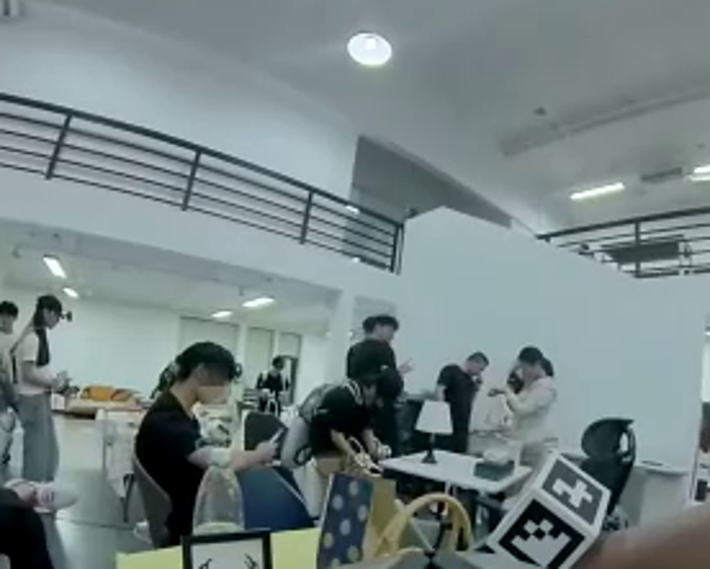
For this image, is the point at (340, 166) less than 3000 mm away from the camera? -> no
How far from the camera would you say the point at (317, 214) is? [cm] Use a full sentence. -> From the lens, the point at (317, 214) is about 524.6 cm away.
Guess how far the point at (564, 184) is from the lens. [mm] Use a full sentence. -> The point at (564, 184) sits 6993 mm from the camera.
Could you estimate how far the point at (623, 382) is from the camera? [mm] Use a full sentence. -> The camera sees the point at (623, 382) at a depth of 2672 mm.
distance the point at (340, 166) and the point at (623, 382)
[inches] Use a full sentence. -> The distance from the point at (340, 166) to the point at (623, 382) is 174.1 in.
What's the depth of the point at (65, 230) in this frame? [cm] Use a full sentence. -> The point at (65, 230) sits 351.0 cm from the camera.
